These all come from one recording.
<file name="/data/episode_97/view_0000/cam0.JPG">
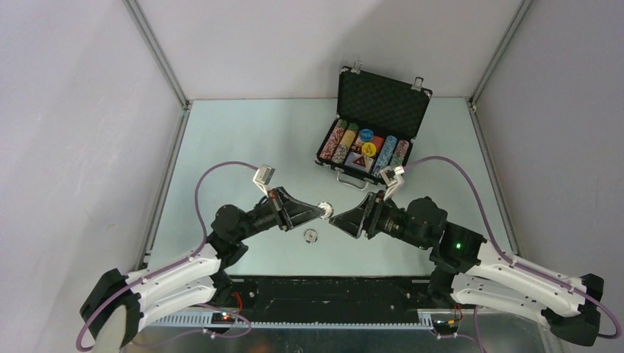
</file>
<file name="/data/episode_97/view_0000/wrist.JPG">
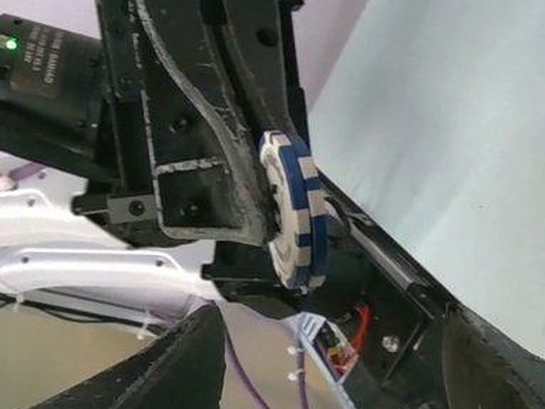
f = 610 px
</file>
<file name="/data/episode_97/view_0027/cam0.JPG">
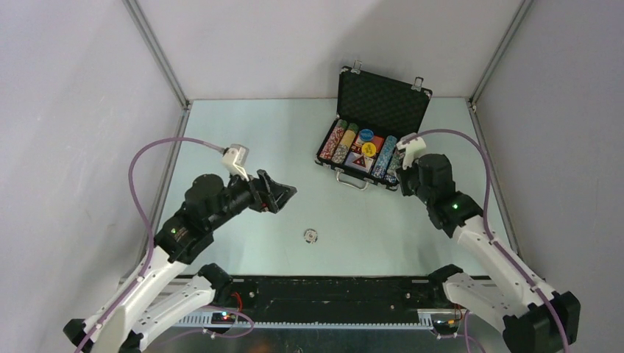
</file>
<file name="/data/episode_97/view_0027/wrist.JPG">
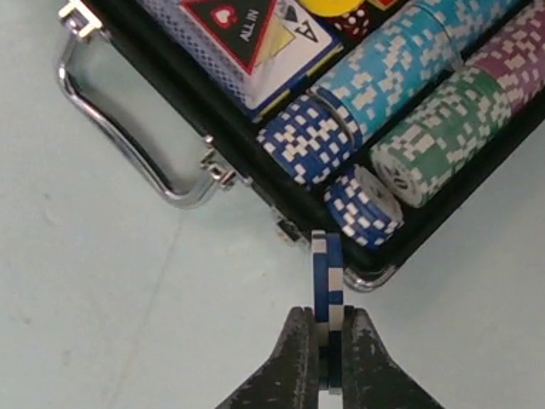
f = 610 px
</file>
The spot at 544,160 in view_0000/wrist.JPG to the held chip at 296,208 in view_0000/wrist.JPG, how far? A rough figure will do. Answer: My estimate is 0.35 m.
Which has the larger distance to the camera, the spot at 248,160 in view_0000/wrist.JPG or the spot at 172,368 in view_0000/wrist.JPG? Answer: I'd go with the spot at 248,160 in view_0000/wrist.JPG.
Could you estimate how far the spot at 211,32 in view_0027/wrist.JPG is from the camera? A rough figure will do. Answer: The spot at 211,32 in view_0027/wrist.JPG sits about 0.32 m away.
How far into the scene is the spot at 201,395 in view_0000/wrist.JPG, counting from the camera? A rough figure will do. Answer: 0.12 m from the camera.
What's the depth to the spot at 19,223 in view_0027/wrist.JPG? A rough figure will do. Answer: Depth: 0.33 m.
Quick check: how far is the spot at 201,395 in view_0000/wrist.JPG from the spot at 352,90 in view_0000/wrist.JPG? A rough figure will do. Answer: It comes to 0.60 m.
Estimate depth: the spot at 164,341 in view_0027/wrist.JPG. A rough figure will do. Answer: Roughly 0.32 m.
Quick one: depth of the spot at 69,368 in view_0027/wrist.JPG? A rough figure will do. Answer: It's about 0.31 m away.
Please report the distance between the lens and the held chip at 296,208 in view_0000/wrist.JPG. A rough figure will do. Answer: Around 0.14 m.
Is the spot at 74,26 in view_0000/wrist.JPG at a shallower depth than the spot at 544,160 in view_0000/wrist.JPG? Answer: no
